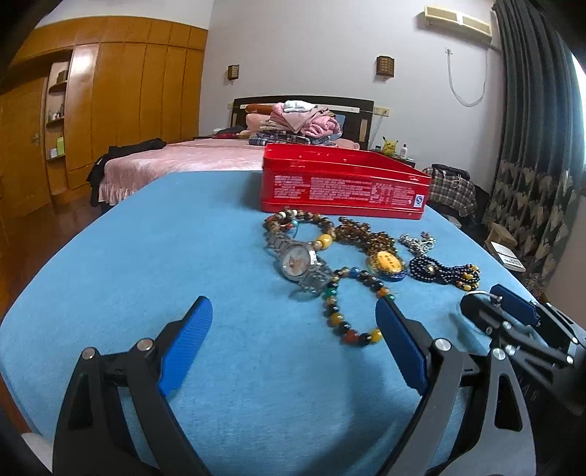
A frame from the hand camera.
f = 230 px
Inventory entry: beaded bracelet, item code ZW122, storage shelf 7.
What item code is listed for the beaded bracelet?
The item code listed for the beaded bracelet is ZW122.
For this image, is the camera closer to the single red tin at (340, 190) or not, when compared with the point at (154, 172)? Answer yes or no.
Yes
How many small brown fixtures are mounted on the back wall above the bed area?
Two.
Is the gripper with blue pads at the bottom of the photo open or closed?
It is open.
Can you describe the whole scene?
This is a bedroom with a blue-topped table in the foreground, holding a red box and several pieces of beaded and metal jewellery. Behind the table is a bed with a pink cover and a pile of folded cloth on it. There are wooden panels on the left and a dark curtain on the right.
